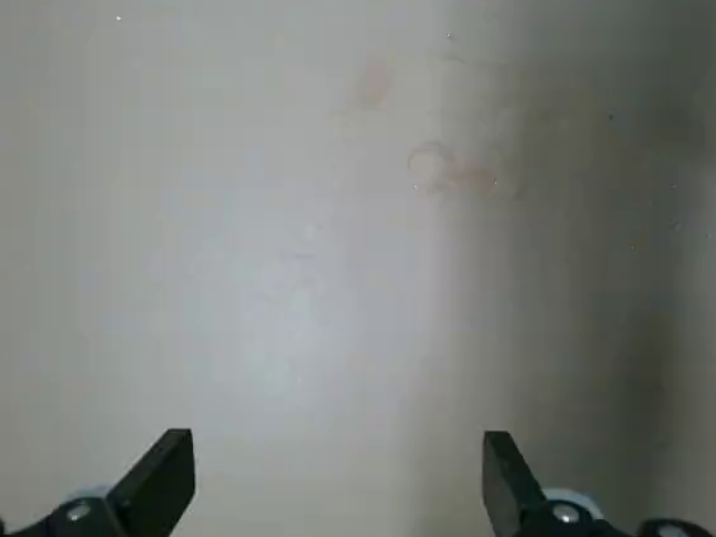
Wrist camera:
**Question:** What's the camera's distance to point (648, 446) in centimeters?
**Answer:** 58.6cm from the camera.

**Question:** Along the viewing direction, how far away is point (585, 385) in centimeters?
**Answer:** I'd say 57.9cm.

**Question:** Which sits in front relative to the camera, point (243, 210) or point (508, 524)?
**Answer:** Closer: point (508, 524)

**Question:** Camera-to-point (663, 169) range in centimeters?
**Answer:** Depth: 53.4cm.

